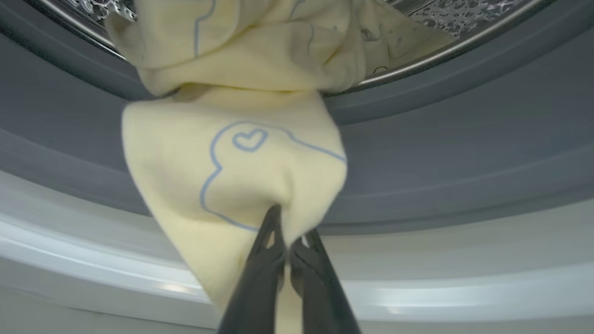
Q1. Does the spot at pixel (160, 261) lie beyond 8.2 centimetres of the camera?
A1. yes

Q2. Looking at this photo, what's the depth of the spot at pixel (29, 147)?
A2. Its depth is about 10.2 centimetres.

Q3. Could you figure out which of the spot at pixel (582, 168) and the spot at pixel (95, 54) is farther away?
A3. It's the spot at pixel (95, 54).

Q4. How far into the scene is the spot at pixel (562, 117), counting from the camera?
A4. Its depth is about 7.7 centimetres.

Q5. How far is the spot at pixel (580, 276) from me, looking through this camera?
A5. I'd say 11.7 centimetres.

